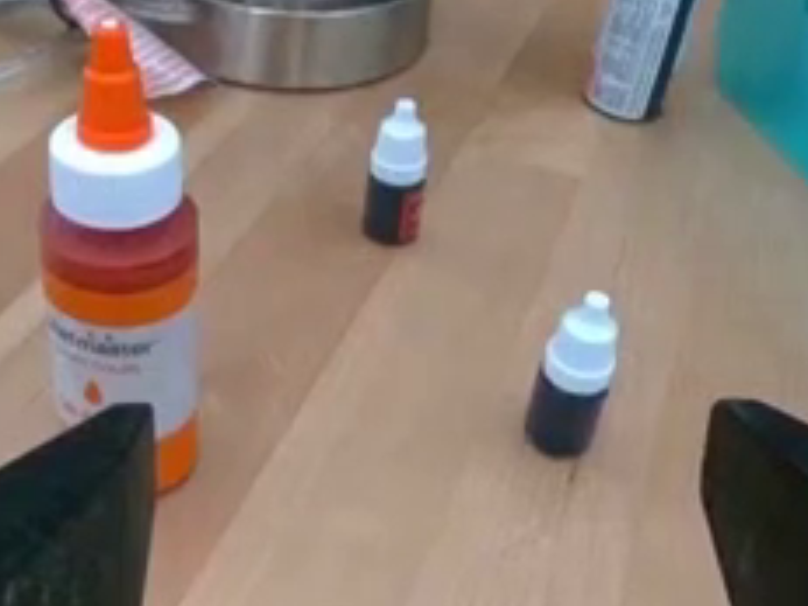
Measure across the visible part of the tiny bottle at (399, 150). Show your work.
Physical span ≈ 4.9 cm
Edge pixels: (389, 244), (405, 98)
Span in the image = √((405 - 389)² + (244 - 98)²) = 147 px
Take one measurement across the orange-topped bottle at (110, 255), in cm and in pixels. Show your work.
Physical span ≈ 3.3 cm
Edge pixels: (43, 255), (197, 255)
Span in the image = 197 - 43 = 154 px
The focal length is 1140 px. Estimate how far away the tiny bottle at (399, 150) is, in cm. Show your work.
Distance = focal length × physical span / span in the image = 1140 × 4.9 / 147 = 38.0 cm
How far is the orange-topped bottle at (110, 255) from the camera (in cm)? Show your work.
Distance = focal length × physical span / span in the image = 1140 × 3.3 / 154 = 24.4 cm
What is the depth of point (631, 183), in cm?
42.3
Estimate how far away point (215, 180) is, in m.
0.402
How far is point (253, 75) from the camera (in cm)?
45.2
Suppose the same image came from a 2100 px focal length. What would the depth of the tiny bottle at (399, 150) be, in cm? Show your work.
Distance = focal length × physical span / span in the image = 2100 × 4.9 / 147 = 70.0 cm
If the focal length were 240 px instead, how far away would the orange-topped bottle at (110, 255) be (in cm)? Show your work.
Distance = focal length × physical span / span in the image = 240 × 3.3 / 154 = 5.1 cm
